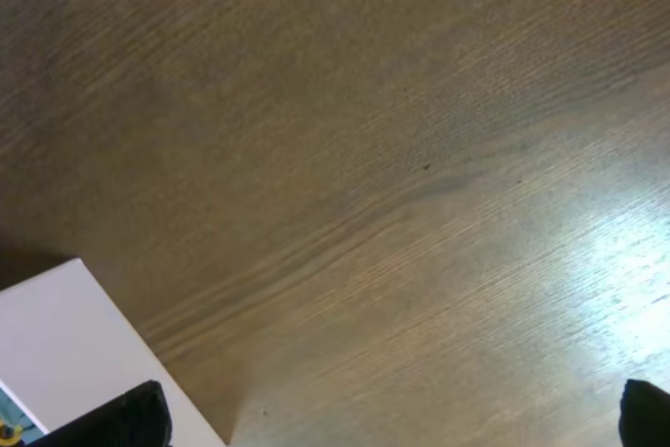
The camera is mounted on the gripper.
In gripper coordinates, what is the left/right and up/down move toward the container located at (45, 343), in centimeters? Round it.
The gripper should go 20 centimeters to the left and 9 centimeters down.

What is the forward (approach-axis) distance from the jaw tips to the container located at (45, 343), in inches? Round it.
It's 5 inches.

